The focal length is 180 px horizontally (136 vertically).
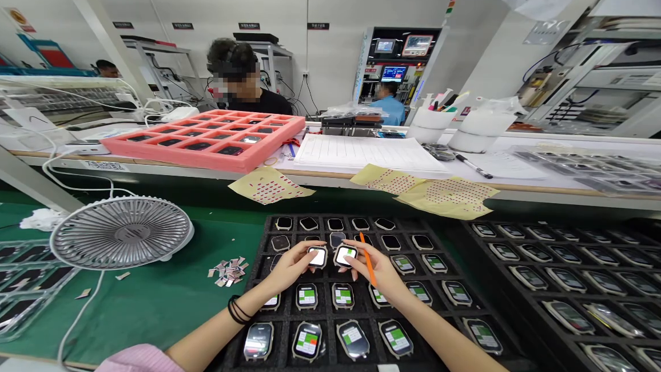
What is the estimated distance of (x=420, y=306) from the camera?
27.2 centimetres

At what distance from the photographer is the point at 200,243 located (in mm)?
425

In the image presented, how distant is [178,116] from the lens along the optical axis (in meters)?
0.53

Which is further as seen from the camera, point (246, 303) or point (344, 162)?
point (344, 162)

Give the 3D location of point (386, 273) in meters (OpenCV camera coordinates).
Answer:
(0.087, 0.180, 0.288)

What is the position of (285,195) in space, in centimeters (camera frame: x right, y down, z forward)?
(-10.2, 2.7, 40.4)

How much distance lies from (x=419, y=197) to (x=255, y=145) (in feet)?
1.15

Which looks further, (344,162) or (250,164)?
(344,162)

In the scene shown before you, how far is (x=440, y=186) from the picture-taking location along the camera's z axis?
0.36m

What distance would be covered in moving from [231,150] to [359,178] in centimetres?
25.2

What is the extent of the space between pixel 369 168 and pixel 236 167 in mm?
229

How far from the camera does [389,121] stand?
1946mm

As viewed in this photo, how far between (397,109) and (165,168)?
2.30 metres

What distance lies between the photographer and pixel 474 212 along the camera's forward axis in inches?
16.18

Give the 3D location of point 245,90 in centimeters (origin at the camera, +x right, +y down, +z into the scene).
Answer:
(-43.8, -64.6, 91.0)

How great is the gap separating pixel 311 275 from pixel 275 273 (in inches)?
3.76

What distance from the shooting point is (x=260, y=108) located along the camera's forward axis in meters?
1.03

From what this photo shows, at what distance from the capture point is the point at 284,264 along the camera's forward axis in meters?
0.30

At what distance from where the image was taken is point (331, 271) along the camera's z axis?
36.5 centimetres

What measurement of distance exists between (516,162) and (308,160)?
1.470 feet
